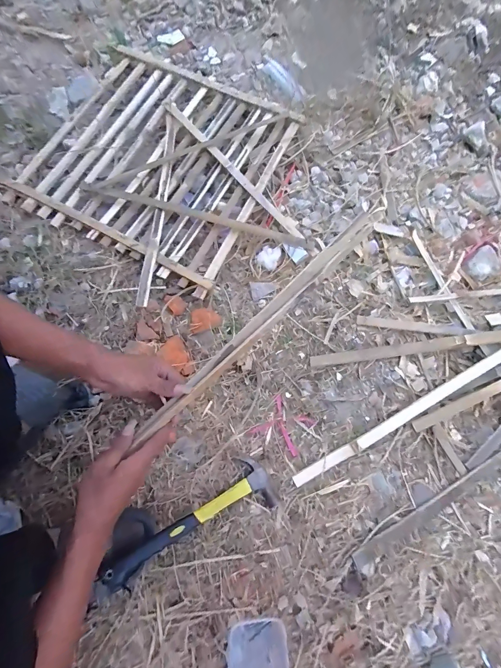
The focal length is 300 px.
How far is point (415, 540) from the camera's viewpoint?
504 millimetres

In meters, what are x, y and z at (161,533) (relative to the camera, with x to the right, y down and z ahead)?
(-0.132, 0.295, 0.451)

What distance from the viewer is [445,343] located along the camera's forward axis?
1.964 feet

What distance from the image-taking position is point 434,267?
2.208 feet

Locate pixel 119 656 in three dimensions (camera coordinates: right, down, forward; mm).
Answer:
(-185, 456, 432)

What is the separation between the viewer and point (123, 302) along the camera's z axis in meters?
0.601

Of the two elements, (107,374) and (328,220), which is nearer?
(107,374)

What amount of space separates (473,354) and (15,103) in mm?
1165

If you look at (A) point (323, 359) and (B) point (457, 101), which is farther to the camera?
(B) point (457, 101)

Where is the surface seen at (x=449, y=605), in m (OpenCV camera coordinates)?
(0.309, 0.421, 0.473)

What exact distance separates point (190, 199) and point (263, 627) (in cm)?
78.0

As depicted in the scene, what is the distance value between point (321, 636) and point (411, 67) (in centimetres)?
124.0

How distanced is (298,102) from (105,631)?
42.51 inches

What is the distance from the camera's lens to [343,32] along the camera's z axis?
0.819m

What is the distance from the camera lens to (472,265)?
0.674 meters

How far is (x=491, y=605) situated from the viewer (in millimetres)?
481

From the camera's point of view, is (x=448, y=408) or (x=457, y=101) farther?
(x=457, y=101)

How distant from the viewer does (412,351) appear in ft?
1.971

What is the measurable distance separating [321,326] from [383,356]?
0.133m

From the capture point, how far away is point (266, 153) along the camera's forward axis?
0.709 meters

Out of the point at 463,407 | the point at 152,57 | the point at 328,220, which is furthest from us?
the point at 152,57

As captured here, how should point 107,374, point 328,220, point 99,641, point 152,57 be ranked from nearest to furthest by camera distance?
point 107,374 → point 99,641 → point 328,220 → point 152,57

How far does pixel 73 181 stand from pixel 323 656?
3.197 ft
